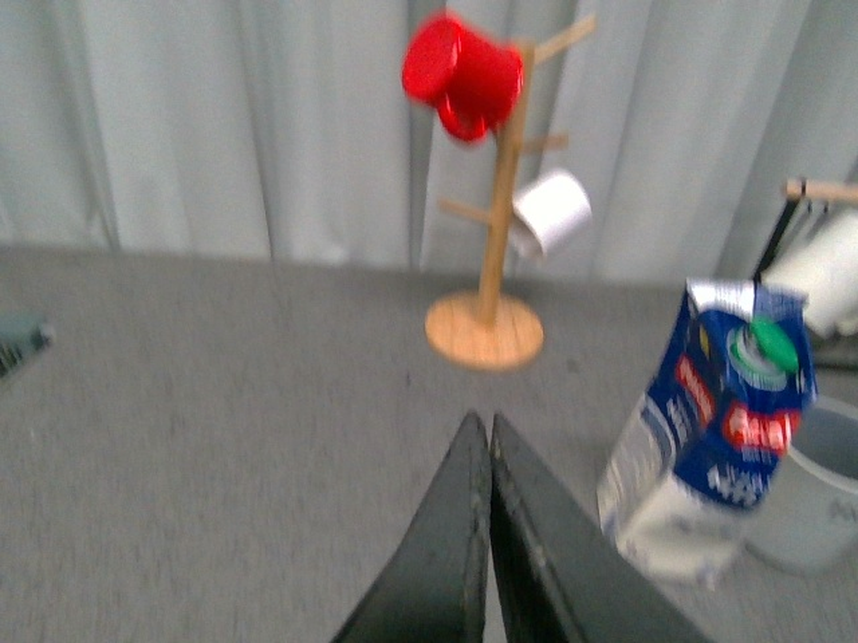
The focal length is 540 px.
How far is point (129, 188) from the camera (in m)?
0.659
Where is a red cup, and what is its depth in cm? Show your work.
Pixel: (469, 77)
Endpoints: (408, 49), (512, 108)
Size in pixels = sqrt((512 - 408)**2 + (108 - 49)**2) = 120 px
Physical size ~ 9.3 cm
Depth = focal length * physical size / size in pixels = 540 * 9.3 / 120 = 41.9 cm
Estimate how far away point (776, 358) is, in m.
0.260
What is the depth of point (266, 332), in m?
0.574
